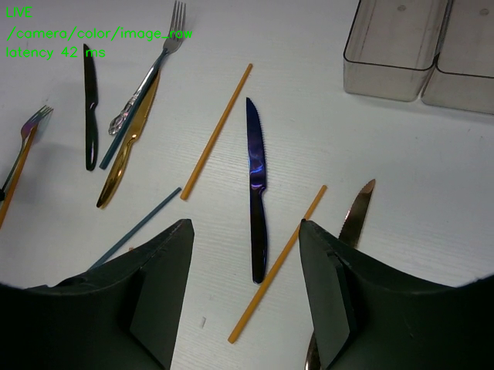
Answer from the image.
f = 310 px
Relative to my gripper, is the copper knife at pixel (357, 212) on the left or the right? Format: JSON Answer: {"value": "right"}
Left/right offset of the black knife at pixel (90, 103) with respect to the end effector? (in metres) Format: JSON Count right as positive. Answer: {"right_m": -0.225}
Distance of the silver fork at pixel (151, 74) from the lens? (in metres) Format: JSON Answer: {"value_m": 0.416}
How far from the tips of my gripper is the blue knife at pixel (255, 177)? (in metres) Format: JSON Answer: {"value_m": 0.194}
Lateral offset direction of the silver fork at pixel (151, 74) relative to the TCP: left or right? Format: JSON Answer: {"value": "left"}
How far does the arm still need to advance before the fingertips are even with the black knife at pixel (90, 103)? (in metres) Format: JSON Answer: {"value_m": 0.292}
